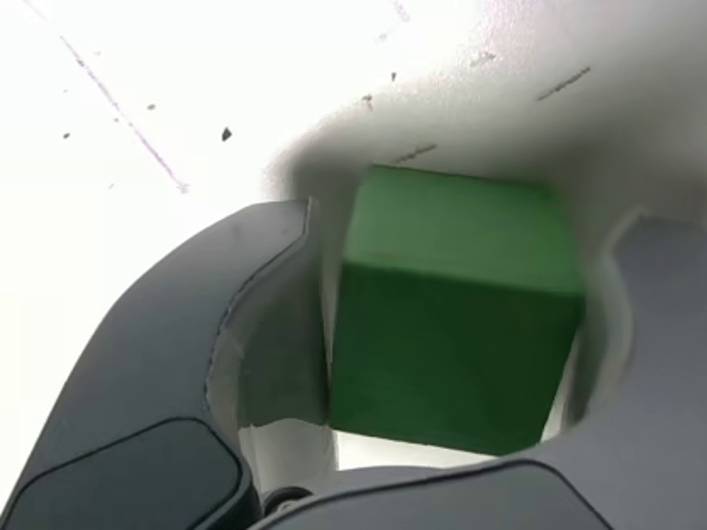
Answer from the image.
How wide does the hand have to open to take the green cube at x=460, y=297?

approx. 3.8 centimetres

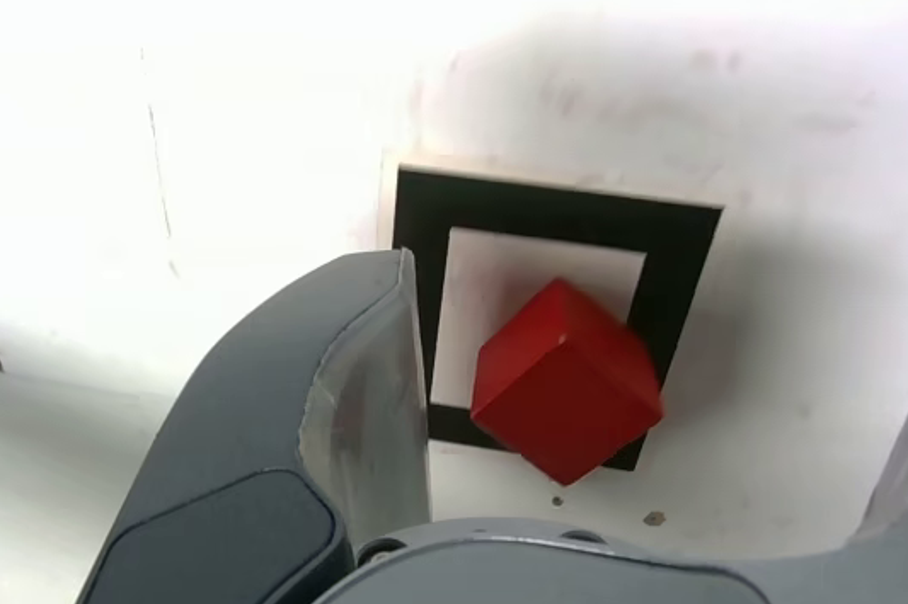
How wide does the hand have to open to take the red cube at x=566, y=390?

approx. 5.4 centimetres

